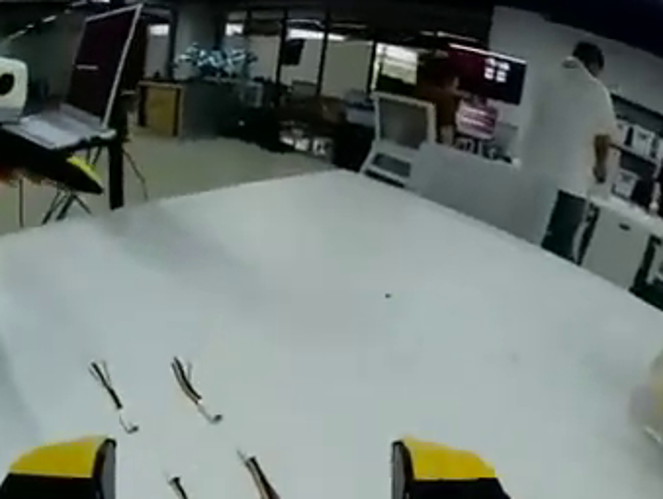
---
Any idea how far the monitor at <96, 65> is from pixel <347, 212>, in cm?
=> 61.6 cm.
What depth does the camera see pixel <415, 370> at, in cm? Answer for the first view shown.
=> 45.6 cm.
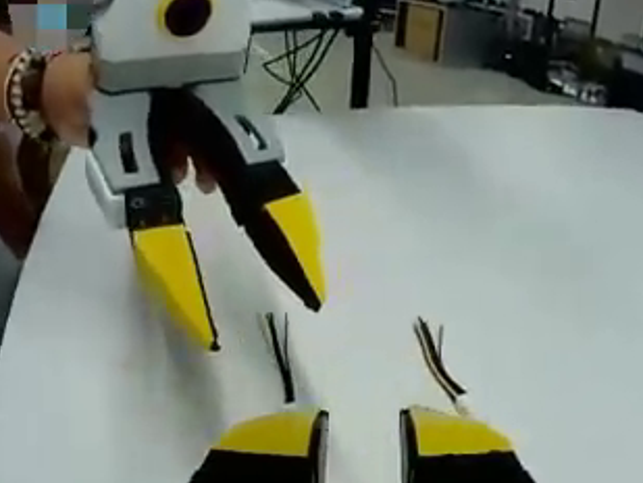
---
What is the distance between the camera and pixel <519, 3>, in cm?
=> 428.8 cm.
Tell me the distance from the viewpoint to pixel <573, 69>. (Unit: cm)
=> 385.1 cm.
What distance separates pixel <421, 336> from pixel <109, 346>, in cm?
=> 19.7 cm.
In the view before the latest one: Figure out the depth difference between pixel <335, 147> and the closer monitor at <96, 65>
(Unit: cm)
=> 383.1 cm.
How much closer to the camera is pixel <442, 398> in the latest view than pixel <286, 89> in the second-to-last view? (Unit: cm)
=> 488.5 cm.
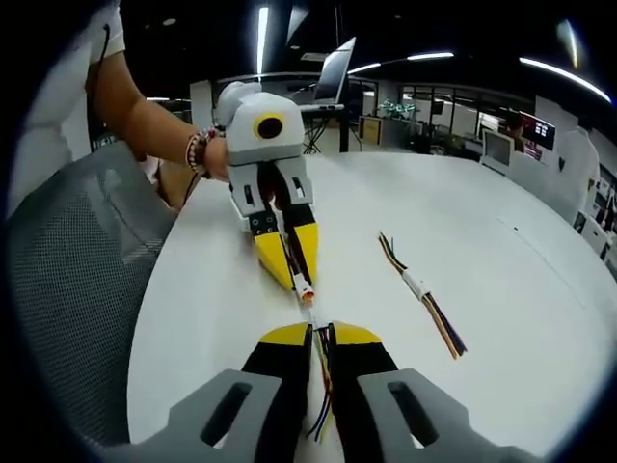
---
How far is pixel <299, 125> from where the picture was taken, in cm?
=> 17.0 cm.
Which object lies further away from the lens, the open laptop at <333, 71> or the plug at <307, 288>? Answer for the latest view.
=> The open laptop.
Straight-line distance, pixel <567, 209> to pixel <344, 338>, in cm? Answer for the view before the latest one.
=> 29.8 cm.
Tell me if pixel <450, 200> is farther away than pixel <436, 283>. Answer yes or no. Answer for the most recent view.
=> Yes.
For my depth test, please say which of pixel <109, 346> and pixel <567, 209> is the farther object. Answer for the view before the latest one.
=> Pixel <567, 209>.
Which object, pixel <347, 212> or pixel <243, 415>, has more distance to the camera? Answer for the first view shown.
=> Pixel <347, 212>.
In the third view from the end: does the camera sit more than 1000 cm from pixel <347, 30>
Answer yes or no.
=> No.
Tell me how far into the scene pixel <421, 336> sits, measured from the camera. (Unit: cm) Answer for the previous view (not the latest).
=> 26.9 cm.
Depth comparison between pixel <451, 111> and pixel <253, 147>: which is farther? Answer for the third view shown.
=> Pixel <451, 111>.
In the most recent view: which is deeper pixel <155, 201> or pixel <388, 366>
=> Pixel <155, 201>.
